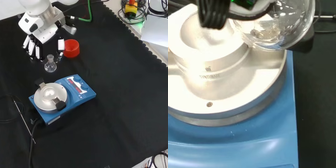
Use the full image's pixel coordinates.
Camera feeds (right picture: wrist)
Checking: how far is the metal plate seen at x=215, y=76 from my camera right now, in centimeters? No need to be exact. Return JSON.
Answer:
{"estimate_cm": 25}
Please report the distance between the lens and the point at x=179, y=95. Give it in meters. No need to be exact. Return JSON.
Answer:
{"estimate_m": 0.25}
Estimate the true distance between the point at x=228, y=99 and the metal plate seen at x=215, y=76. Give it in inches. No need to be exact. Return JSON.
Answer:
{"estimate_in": 1}
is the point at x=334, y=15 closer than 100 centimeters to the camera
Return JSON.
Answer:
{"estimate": true}
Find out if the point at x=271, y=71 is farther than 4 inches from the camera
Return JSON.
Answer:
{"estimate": true}
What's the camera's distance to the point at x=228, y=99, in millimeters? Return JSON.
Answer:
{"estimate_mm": 244}
